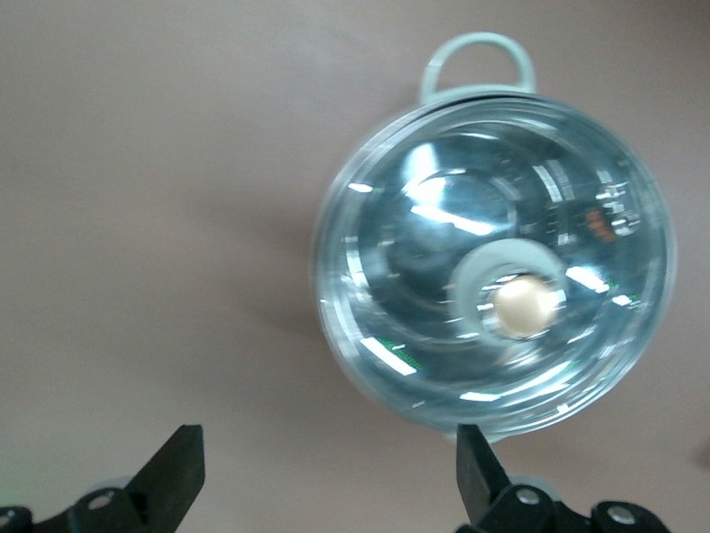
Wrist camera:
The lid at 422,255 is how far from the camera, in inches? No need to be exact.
16 inches
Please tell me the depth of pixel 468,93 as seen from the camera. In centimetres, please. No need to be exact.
26 centimetres
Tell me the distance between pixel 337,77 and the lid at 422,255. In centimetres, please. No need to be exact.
18 centimetres
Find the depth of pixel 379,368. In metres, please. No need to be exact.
0.34 metres
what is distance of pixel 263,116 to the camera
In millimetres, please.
395 millimetres
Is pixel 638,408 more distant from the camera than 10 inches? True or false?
true
